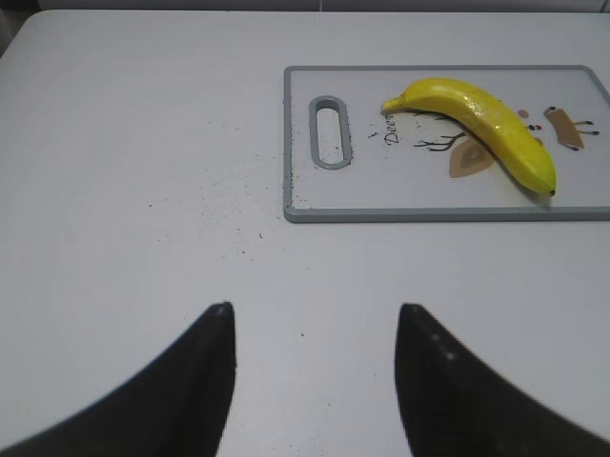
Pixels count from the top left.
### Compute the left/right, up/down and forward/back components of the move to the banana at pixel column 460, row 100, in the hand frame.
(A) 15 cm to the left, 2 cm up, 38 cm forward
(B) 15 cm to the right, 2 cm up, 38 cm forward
B

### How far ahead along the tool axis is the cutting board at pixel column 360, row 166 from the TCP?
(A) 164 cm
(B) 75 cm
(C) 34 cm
C

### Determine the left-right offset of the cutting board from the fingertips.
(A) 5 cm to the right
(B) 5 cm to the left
A

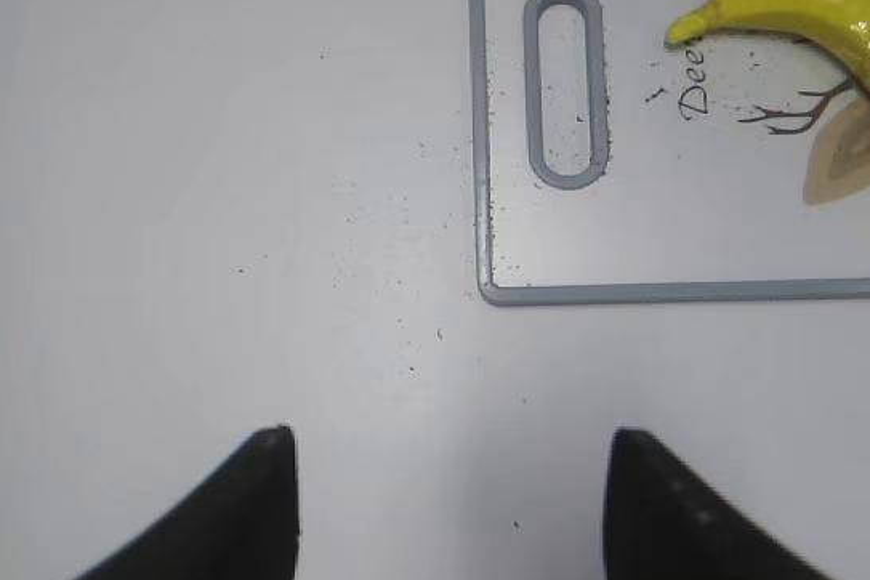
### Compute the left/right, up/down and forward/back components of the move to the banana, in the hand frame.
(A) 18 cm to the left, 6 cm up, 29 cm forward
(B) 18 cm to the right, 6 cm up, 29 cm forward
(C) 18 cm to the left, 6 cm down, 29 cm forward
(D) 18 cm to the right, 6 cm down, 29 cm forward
B

